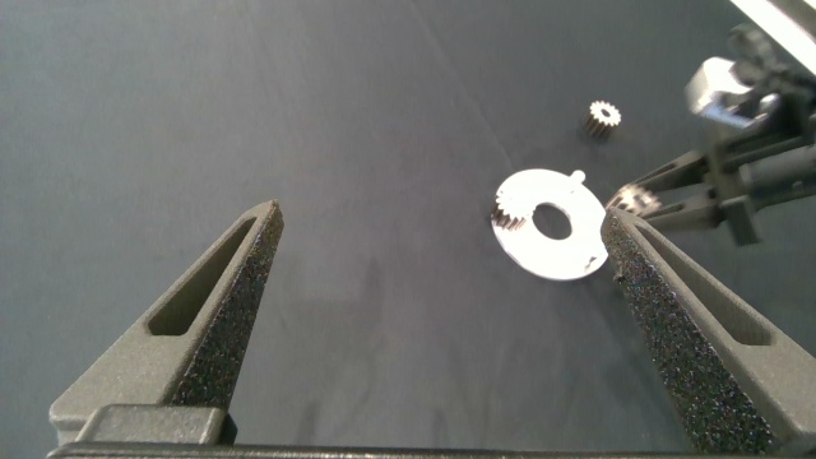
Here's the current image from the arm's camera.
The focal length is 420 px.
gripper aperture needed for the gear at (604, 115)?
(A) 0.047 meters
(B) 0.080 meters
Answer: (A) 0.047 meters
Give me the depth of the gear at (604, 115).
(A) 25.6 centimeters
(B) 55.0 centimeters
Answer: (B) 55.0 centimeters
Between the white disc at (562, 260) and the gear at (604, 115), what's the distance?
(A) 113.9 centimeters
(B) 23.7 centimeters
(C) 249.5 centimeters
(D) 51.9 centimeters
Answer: (B) 23.7 centimeters
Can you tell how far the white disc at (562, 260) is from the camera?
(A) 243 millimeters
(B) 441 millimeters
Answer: (B) 441 millimeters
